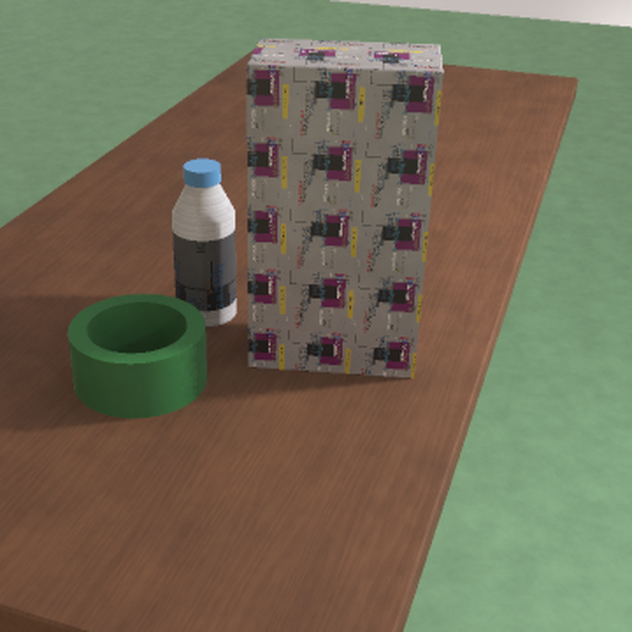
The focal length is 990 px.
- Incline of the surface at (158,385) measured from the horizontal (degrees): 90
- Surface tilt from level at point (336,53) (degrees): 0
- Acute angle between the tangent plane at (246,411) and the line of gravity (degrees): 90
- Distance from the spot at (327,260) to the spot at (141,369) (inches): 6.2
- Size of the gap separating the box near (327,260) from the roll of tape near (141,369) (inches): 1.3
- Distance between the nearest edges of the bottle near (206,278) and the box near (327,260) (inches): 1.0
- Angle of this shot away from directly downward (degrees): 60
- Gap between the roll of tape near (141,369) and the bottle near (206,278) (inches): 1.5
